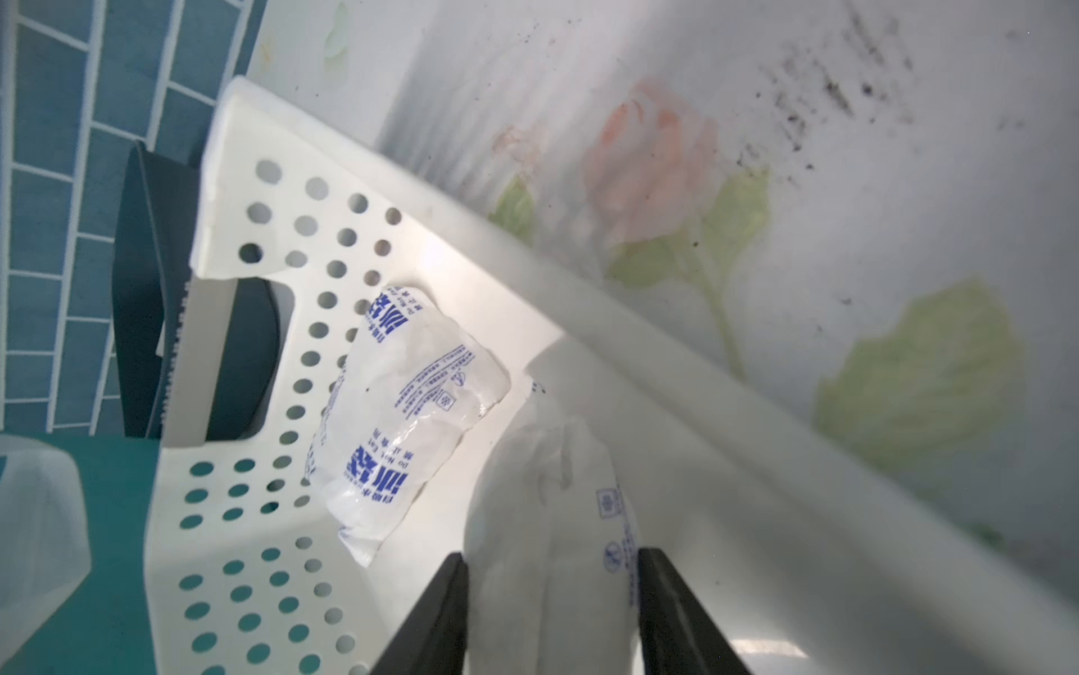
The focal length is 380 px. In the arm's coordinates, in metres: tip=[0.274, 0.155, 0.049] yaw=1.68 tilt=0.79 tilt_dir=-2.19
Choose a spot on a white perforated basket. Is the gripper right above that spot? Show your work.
White perforated basket: pixel (829, 575)
Where the gripper would land: (547, 566)
Gap right in the picture: about 0.056 m
Gap up in the picture: about -0.001 m
Picture right, in the arm's axes = (cos(yaw), sin(yaw)) = (cos(1.68), sin(1.68)) = (-0.109, 0.994)
Picture up, in the arm's axes = (-sin(yaw), cos(yaw)) = (-0.994, -0.109)
Move = gap right * picture right + gap up * picture up = 0.056 * (-0.109, 0.994) + (-0.001) * (-0.994, -0.109) = (-0.005, 0.056) m
New position = tip + move = (0.274, 0.155) + (-0.005, 0.056) = (0.269, 0.211) m
Length of the move = sqrt((-0.005)^2 + 0.056^2) = 0.056 m
Lined up (within 0.02 m)? 0.056 >= 0.02, so no
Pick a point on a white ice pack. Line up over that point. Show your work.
White ice pack: pixel (421, 381)
Where the gripper would land: (547, 566)
Gap right in the picture: about -0.075 m
Gap up in the picture: about 0.040 m
Picture right, in the arm's axes = (cos(yaw), sin(yaw)) = (cos(1.68), sin(1.68)) = (-0.109, 0.994)
Picture up, in the arm's axes = (-sin(yaw), cos(yaw)) = (-0.994, -0.109)
Move = gap right * picture right + gap up * picture up = -0.075 * (-0.109, 0.994) + 0.040 * (-0.994, -0.109) = (-0.032, -0.079) m
New position = tip + move = (0.274, 0.155) + (-0.032, -0.079) = (0.242, 0.076) m
Length of the move = sqrt((-0.032)^2 + (-0.079)^2) = 0.085 m
Already lined up (within 0.02 m)? 0.085 >= 0.02, so no
